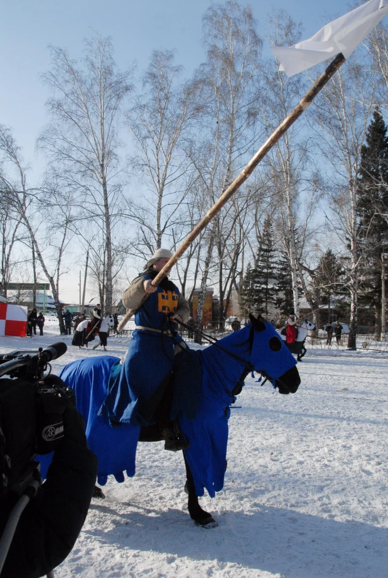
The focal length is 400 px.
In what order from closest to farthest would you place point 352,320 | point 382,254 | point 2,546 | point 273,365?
point 2,546 → point 273,365 → point 352,320 → point 382,254

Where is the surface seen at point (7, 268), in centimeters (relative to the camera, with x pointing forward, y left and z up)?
(2792, 1319, 144)

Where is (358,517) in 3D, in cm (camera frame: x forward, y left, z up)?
(335, -140, -194)

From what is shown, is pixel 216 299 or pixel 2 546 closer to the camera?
pixel 2 546

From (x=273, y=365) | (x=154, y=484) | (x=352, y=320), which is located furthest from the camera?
(x=352, y=320)

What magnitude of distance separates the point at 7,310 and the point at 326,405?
15.2 meters

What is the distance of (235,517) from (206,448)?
2.09 ft

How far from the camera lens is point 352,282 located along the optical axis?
18.9 meters

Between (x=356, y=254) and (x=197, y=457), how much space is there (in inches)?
700

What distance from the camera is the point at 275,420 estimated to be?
638 centimetres

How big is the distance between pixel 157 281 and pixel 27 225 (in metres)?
20.0

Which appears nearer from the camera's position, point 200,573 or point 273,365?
point 200,573

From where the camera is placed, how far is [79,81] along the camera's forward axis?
1931cm

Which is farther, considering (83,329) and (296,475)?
(83,329)

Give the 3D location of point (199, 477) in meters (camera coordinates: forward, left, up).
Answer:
(3.34, -0.05, -1.59)

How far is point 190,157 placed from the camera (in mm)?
19500

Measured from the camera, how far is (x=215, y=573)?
262cm

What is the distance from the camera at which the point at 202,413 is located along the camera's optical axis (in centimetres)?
338

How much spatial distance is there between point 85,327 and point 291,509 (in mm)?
13427

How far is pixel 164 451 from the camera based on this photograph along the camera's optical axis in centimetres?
499

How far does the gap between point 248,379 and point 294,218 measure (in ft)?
49.8

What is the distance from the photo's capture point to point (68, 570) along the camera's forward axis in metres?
2.62

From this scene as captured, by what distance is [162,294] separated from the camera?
3.64 m
